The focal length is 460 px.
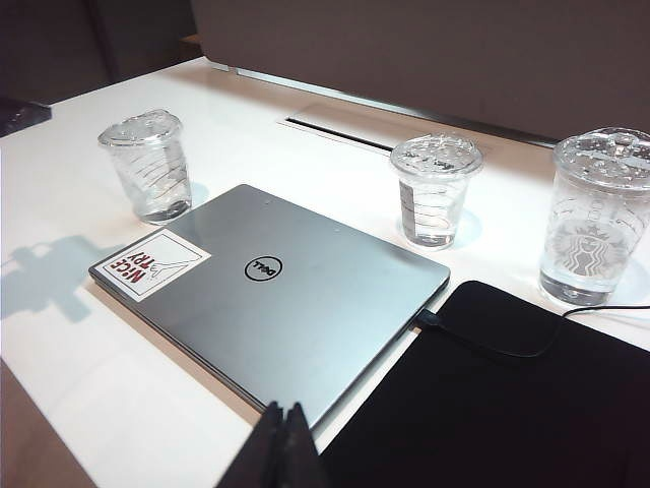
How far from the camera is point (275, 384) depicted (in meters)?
0.374

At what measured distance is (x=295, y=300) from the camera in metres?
0.447

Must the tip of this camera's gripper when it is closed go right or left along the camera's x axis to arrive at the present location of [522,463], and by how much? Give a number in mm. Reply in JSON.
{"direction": "right", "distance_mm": 142}

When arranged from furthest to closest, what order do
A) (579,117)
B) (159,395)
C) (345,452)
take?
(579,117), (159,395), (345,452)

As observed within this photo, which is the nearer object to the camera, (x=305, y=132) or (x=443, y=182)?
(x=443, y=182)

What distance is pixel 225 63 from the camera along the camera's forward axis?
112.2 centimetres

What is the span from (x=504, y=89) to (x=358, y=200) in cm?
29.7

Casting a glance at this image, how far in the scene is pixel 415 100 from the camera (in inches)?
32.23

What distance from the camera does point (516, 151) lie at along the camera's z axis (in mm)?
709

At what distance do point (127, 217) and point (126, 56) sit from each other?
1.722 meters

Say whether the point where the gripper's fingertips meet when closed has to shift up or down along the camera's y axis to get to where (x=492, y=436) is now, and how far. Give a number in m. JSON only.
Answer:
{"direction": "down", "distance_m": 0.104}

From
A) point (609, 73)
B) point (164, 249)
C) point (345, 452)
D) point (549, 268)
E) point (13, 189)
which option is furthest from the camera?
point (13, 189)

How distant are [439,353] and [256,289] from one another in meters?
0.187

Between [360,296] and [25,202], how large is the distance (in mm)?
535

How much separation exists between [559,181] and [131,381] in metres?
0.406

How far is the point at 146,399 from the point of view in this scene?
15.32 inches

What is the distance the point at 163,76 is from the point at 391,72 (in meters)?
0.627

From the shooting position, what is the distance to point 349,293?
1.478 ft

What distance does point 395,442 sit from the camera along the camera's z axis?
0.338m

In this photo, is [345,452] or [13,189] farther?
[13,189]

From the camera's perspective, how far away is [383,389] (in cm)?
37.7

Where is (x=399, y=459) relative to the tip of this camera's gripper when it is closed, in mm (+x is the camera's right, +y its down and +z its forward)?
(57, 116, 232)

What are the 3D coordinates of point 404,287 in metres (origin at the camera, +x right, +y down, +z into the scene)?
(0.073, 0.044, 0.454)

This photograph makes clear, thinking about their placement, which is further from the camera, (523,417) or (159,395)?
(159,395)

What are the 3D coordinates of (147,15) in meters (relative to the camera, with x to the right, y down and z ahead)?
(-0.807, -0.999, 2.045)

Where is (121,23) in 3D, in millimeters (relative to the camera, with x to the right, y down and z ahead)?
(-887, -925, 1965)

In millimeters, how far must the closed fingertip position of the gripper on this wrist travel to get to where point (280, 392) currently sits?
286
